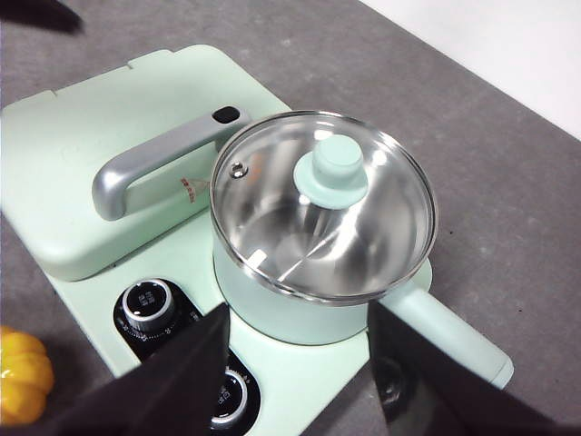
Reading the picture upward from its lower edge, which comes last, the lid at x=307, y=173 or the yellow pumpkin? the lid
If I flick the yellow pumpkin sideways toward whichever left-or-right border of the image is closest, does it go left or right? left
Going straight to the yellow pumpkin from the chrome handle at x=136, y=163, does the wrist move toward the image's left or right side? left
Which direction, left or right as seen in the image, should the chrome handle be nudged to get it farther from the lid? left
